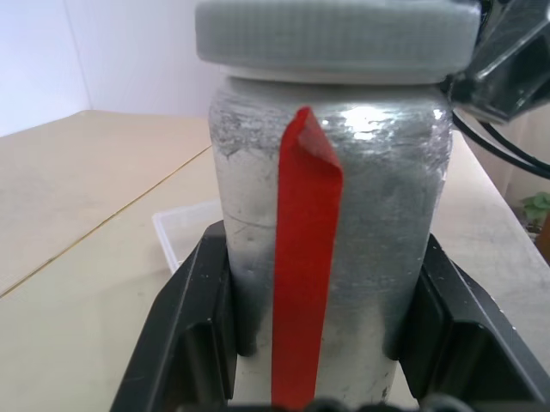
Input: Guess how far the surface at (232, 222) is from the lens. In mm, please. Tell me briefly.
Output: Maybe 64 millimeters.
Input: What distance separates the surface at (345, 340) from the camera in mm? Tell me briefly.
Output: The camera is 66 millimeters from the surface at (345, 340).
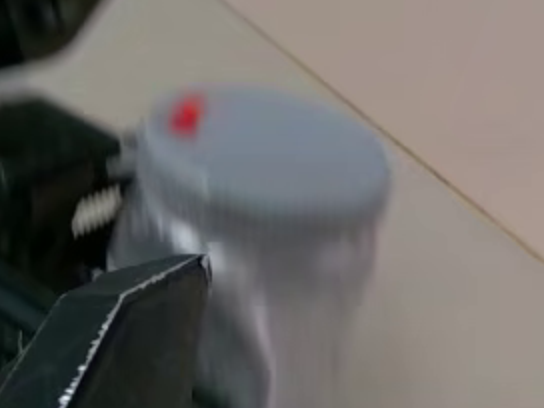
Input: Guess how far the surface at (437, 175) is from the lens. In mm, please. Tell me briefly.
Output: Maybe 457 millimeters.
Input: What distance separates the surface at (253, 33) from the camera in mm? Tell me briefly.
Output: The camera is 583 millimeters from the surface at (253, 33).
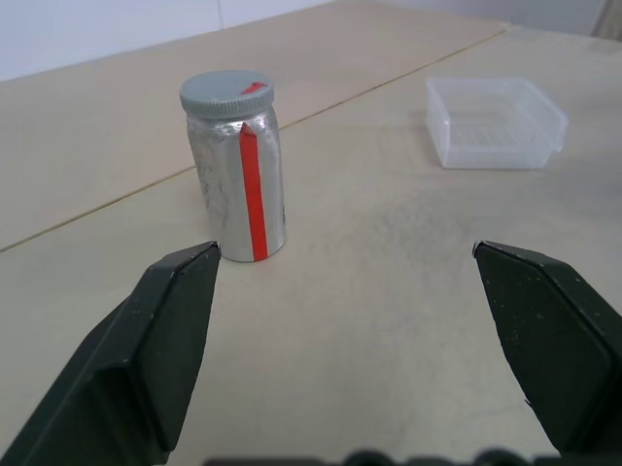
Input: Guess how far the surface at (352, 278) is from the lens. In mm, please. Tell me briefly.
Output: Maybe 247 millimeters.
Input: What distance separates the surface at (278, 153) from the camera in mm? Tell me briefly.
Output: The camera is 231 millimeters from the surface at (278, 153).
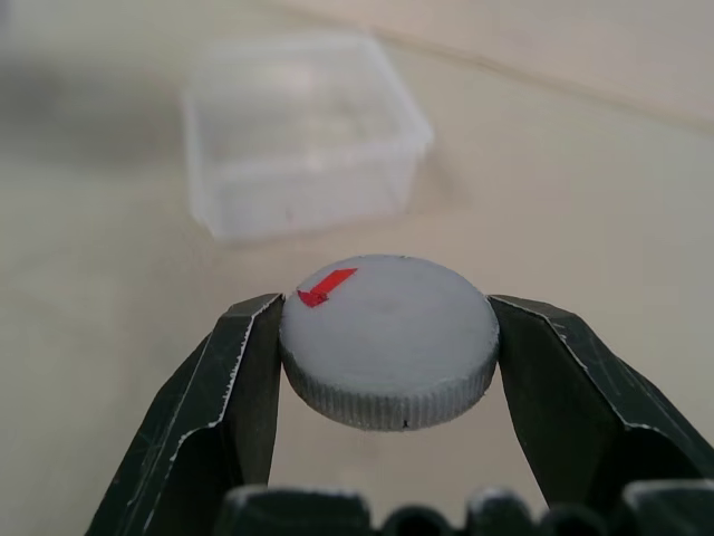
Input: Guess how far the surface at (460, 381) is from the lens. In mm, please. Tell me briefly.
Output: Maybe 79 millimeters.
Input: What distance separates the surface at (343, 309) from the camera in mm? Tell me briefly.
Output: The camera is 94 millimeters from the surface at (343, 309).
